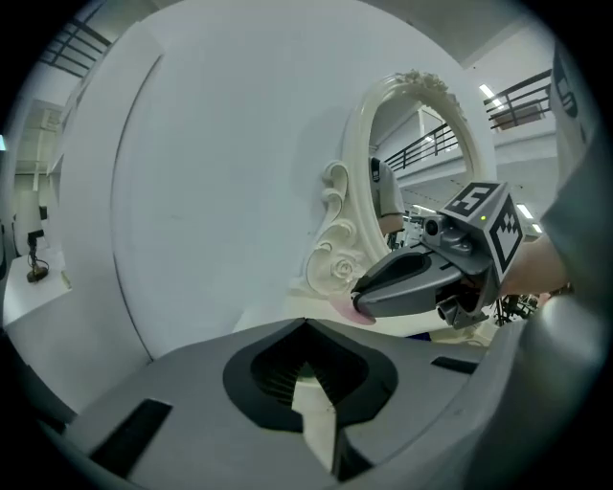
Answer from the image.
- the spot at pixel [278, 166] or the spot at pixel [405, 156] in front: The spot at pixel [278, 166]
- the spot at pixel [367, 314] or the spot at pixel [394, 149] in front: The spot at pixel [367, 314]
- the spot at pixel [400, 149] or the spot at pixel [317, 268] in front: The spot at pixel [317, 268]
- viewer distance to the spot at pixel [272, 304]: 38.9 centimetres
